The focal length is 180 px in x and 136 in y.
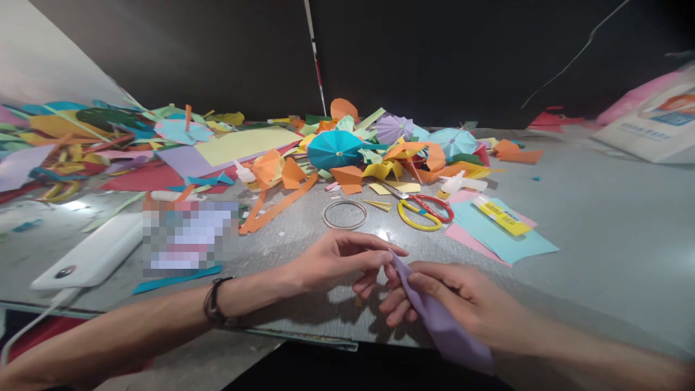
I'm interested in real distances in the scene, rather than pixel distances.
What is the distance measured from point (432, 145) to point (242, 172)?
0.413 m

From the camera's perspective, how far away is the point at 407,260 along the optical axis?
0.279 metres

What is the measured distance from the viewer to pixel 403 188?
15.91 inches

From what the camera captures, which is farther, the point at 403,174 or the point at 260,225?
the point at 403,174

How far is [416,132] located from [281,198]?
491 mm

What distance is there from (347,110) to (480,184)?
563 millimetres

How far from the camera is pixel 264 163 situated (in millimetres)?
357

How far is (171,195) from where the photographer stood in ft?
1.210

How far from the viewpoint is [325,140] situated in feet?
1.302

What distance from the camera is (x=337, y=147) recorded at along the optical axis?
1.310 ft

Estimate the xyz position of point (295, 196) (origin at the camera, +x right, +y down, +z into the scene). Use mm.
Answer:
(-134, 11, 391)

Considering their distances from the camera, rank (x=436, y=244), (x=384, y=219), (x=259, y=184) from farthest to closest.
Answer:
(x=259, y=184) > (x=384, y=219) > (x=436, y=244)

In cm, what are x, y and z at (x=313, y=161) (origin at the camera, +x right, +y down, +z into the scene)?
(-9.8, -10.0, 40.8)

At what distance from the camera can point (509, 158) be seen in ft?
1.707

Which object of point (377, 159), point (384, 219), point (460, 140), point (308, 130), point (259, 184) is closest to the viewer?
point (384, 219)

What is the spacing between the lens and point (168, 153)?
0.525 metres

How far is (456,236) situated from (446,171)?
0.704ft

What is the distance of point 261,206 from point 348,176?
20.3 cm

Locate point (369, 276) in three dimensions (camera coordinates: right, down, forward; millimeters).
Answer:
(15, 125, 198)

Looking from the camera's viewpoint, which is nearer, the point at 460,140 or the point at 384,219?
the point at 384,219

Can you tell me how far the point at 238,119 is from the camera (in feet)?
2.444

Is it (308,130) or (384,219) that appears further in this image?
(308,130)

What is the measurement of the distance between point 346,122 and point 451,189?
348 mm
